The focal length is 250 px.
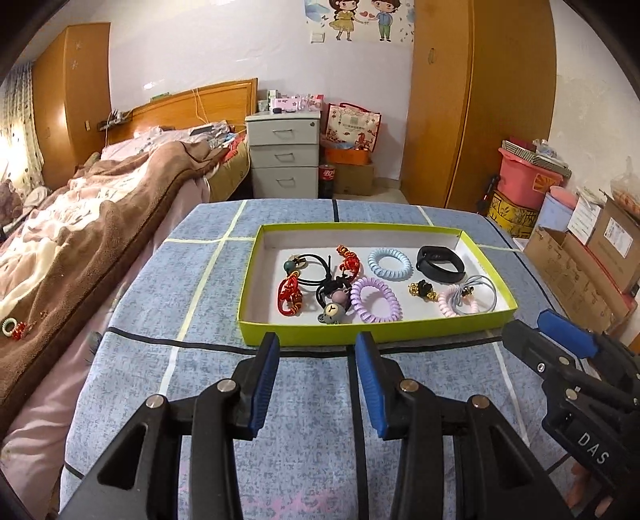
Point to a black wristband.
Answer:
(440, 260)

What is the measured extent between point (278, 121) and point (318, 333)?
1.23 metres

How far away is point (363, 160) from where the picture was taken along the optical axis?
1.46 m

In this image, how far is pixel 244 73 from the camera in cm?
121.9

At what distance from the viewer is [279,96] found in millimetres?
1337

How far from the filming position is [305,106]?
126.1cm

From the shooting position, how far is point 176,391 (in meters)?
0.16

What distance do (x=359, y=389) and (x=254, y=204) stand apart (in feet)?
1.10

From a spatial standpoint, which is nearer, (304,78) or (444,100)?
(444,100)

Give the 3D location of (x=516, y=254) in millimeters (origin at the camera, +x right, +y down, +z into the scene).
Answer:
(342, -36, 316)

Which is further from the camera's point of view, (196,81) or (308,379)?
(196,81)

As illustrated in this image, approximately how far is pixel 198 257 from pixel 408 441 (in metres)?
0.30

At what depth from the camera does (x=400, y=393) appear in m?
0.07

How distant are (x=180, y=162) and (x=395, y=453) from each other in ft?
3.00

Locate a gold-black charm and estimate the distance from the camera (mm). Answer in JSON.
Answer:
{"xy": [422, 290], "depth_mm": 239}

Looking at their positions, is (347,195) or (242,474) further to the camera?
(347,195)

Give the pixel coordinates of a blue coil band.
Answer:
(389, 265)

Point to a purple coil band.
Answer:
(375, 300)

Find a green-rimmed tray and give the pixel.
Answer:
[376, 330]

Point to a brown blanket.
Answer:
(80, 224)

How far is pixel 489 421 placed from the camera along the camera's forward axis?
0.05 m

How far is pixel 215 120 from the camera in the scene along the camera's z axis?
134.8cm

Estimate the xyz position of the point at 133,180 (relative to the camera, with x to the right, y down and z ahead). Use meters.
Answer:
(-0.779, -0.405, 0.780)
